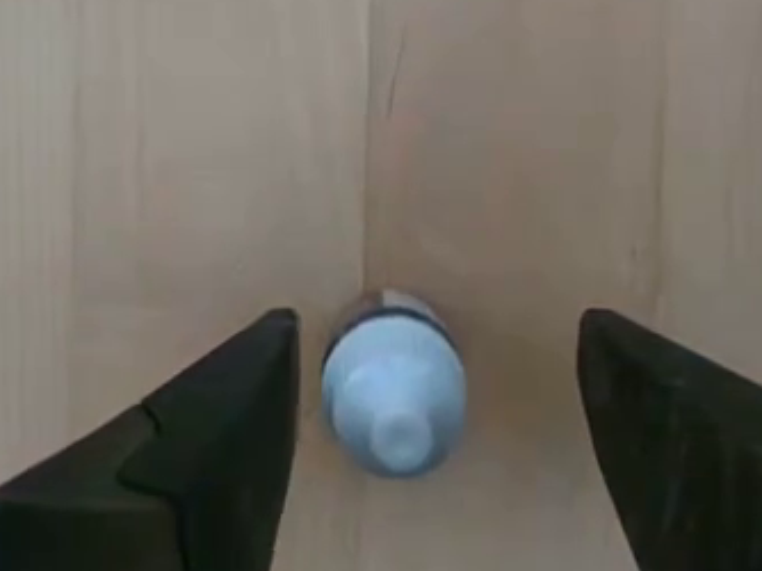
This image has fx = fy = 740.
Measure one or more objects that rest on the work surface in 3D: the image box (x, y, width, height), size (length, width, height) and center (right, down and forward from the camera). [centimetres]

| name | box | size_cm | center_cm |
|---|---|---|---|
| white plastic bottle | [322, 290, 143, 187] | [1.7, 1.6, 3.9] | [0.1, 1.0, 10.1] |

